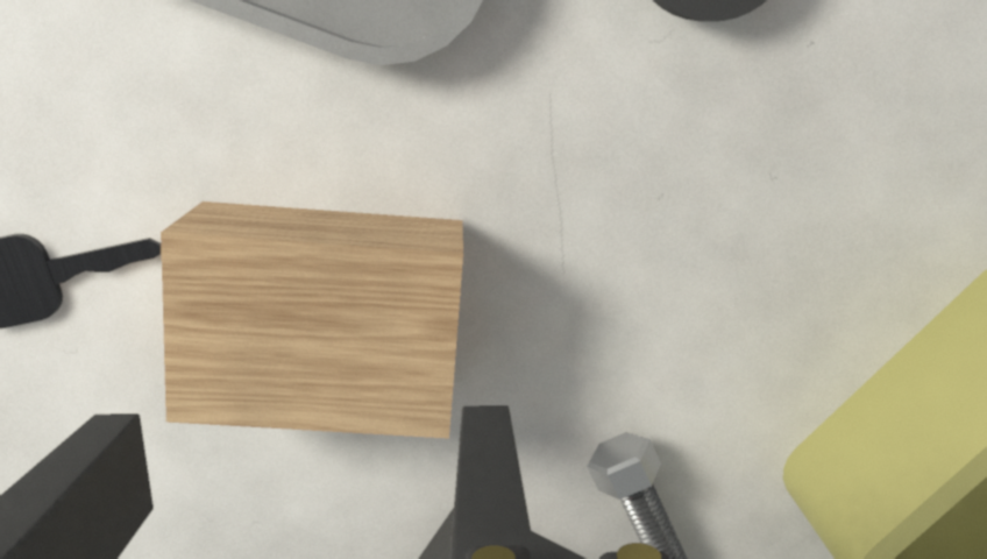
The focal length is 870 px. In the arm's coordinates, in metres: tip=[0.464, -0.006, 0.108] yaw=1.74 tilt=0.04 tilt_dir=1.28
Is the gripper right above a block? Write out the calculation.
Block: at (311, 319)
Going straight down, the gripper lands at: (364, 287)
Error right in the image ≈ -0.014 m
Error up in the image ≈ -0.008 m
Image right, in the arm's axes = (cos(yaw), sin(yaw)) = (cos(1.74), sin(1.74)) = (-0.168, 0.986)
Image up, in the arm's axes = (-sin(yaw), cos(yaw)) = (-0.986, -0.168)
Move = error right × image right + error up × image up = -0.014 × (-0.168, 0.986) + (-0.008) × (-0.986, -0.168) = (0.010, -0.012) m
Target = tip + move = (0.464, -0.006) + (0.010, -0.012) = (0.474, -0.018) m
Length of the move = √(0.010² + (-0.012)²) = 0.016 m
Lined up (within 0.02 m)? 0.016 < 0.02, so yes
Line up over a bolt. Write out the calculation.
Bolt: at (631, 482)
Going straight down, the gripper lands at: (364, 287)
Error right in the image ≈ 0.074 m
Error up in the image ≈ -0.071 m
Image right, in the arm's axes = (cos(yaw), sin(yaw)) = (cos(1.74), sin(1.74)) = (-0.168, 0.986)
Image up, in the arm's axes = (-sin(yaw), cos(yaw)) = (-0.986, -0.168)
Move = error right × image right + error up × image up = 0.074 × (-0.168, 0.986) + (-0.071) × (-0.986, -0.168) = (0.058, 0.085) m
Target = tip + move = (0.464, -0.006) + (0.058, 0.085) = (0.522, 0.079) m
Length of the move = √(0.058² + 0.085²) = 0.103 m
Lined up before the move (within 0.02 m)? 0.103 ≥ 0.02, so no
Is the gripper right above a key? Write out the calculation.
Key: at (45, 275)
Going straight down, the gripper lands at: (364, 287)
Error right in the image ≈ -0.097 m
Error up in the image ≈ -0.003 m
Image right, in the arm's axes = (cos(yaw), sin(yaw)) = (cos(1.74), sin(1.74)) = (-0.168, 0.986)
Image up, in the arm's axes = (-sin(yaw), cos(yaw)) = (-0.986, -0.168)
Move = error right × image right + error up × image up = -0.097 × (-0.168, 0.986) + (-0.003) × (-0.986, -0.168) = (0.019, -0.095) m
Target = tip + move = (0.464, -0.006) + (0.019, -0.095) = (0.483, -0.101) m
Length of the move = √(0.019² + (-0.095)²) = 0.097 m
Lined up (within 0.02 m)? 0.097 ≥ 0.02, so no
